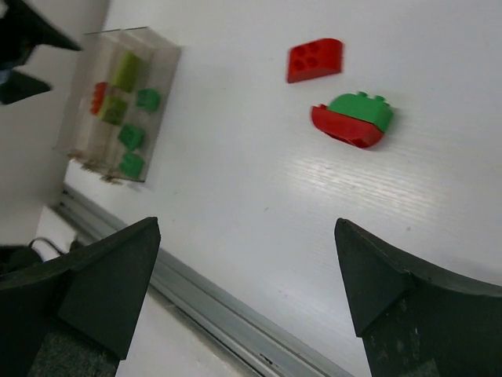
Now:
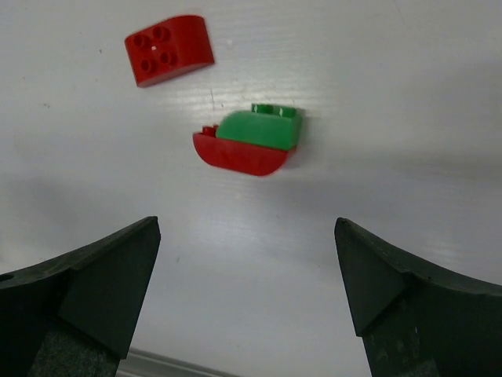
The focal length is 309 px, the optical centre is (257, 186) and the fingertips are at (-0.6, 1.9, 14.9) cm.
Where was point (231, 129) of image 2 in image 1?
[337, 104]
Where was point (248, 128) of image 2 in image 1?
[349, 104]
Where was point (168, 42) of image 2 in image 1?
[315, 52]
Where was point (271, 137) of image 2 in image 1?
[364, 112]
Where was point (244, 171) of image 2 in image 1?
[339, 136]
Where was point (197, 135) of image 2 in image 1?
[313, 107]
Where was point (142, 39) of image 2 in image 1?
[300, 49]
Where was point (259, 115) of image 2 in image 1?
[359, 96]
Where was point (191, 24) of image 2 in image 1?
[334, 44]
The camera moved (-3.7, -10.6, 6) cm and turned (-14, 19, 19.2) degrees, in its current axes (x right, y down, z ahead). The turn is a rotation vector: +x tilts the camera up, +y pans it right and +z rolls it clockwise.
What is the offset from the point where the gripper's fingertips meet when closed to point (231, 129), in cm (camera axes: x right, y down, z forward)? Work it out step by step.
Match in image 1: (337, 104)
Lens distortion: small
Corrected for the turn = (337, 104) rotated by (14, -19, -19.2) degrees = (189, 12)
Shift in y = 12 - 129 = -117 px
Pixels from centre = 12 - 186 = -174 px
Depth = (focal length * move down - pixels from centre * move ahead) / shift = (309 * (-10.6) - (-174) * 6) / (-117) = (-3275.4 - (-1044)) / (-117) = -2231.4 / (-117) = 19.1 cm
Right of the camera = (x - centre x) * depth / focal length = (231 - 257) * 19.1 / 309 = -1.6 cm
Down from the camera = (y - centre y) * depth / focal length = (129 - 186) * 19.1 / 309 = -3.5 cm
Offset = (right, down, depth) - fingertips = (-1.6, -3.5, 19.1) - (-0.6, 1.9, 14.9) = (-1.0, -5.4, 4.2) cm
Between the fingers? no
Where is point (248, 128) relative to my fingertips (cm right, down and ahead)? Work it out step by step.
Match in image 1: (349, 104)
Lens distortion: small
Corrected for the turn = (349, 104) rotated by (14, -19, -19.2) degrees = (202, 9)
Shift in y = 9 - 128 = -119 px
Pixels from centre = 9 - 186 = -177 px
Depth = (focal length * move down - pixels from centre * move ahead) / shift = (309 * (-10.6) - (-177) * 6) / (-119) = (-3275.4 - (-1062)) / (-119) = -2213.4 / (-119) = 18.6 cm
Right of the camera = (x - centre x) * depth / focal length = (248 - 257) * 18.6 / 309 = -0.5 cm
Down from the camera = (y - centre y) * depth / focal length = (128 - 186) * 18.6 / 309 = -3.5 cm
Offset = (right, down, depth) - fingertips = (-0.5, -3.5, 18.6) - (-0.6, 1.9, 14.9) = (0.1, -5.4, 3.7) cm
Between the fingers? no
